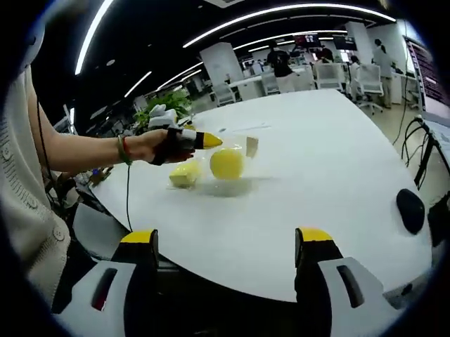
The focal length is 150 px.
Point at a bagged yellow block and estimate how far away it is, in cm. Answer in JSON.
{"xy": [183, 177], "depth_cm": 43.2}
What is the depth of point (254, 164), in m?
0.414
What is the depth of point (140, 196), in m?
0.510
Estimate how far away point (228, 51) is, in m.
4.549
